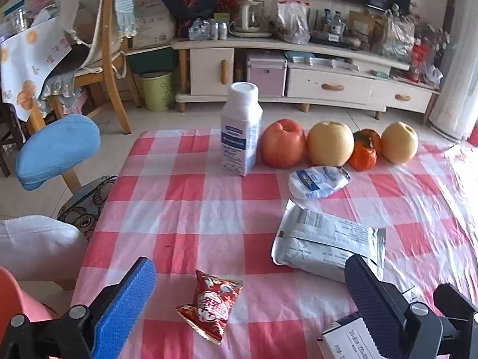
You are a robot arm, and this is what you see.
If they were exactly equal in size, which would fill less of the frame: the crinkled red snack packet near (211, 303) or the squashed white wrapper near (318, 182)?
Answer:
the squashed white wrapper
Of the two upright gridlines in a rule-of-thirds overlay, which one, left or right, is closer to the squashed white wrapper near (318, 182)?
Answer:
right
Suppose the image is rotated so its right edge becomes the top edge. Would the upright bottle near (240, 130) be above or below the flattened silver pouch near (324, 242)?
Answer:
below
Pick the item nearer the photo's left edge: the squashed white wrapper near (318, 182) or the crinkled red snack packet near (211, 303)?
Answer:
the crinkled red snack packet
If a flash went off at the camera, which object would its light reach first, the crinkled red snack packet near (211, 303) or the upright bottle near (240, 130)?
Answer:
the crinkled red snack packet
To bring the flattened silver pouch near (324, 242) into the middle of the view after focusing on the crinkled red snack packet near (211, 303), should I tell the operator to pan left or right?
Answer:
right
